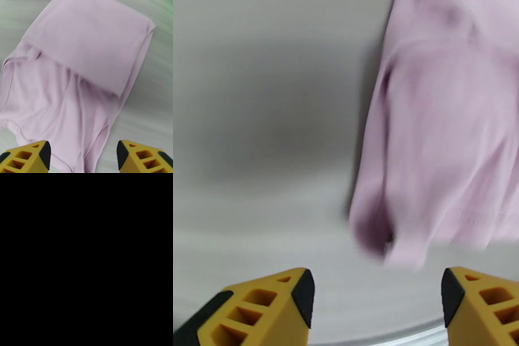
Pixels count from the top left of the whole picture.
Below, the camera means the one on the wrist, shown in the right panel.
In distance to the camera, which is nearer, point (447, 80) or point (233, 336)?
point (233, 336)

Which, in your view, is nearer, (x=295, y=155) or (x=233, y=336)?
(x=233, y=336)

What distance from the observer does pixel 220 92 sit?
0.133 metres

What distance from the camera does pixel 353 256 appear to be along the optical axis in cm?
17.6

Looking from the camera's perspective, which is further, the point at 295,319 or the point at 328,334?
the point at 328,334

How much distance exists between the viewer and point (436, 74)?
16.0cm

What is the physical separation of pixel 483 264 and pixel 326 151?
8.23 inches

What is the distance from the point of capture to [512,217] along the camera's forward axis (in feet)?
0.695

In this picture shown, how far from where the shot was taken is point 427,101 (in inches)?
6.44

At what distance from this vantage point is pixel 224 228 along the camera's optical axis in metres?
0.151

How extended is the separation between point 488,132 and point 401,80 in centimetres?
9.6

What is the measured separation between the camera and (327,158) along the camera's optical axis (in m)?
0.157

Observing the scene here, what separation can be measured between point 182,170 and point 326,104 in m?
0.113

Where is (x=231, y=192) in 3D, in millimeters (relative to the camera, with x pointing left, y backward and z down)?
(79, -148, 14)

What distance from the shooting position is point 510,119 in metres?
0.184

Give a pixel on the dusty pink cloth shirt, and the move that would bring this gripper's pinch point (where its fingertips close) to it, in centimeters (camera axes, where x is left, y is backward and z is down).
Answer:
(465, 142), offset (-8.5, -8.7, -7.1)

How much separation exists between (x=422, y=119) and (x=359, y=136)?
4.9cm

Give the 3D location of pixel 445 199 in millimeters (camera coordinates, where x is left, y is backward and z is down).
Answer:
(-81, -184, 23)
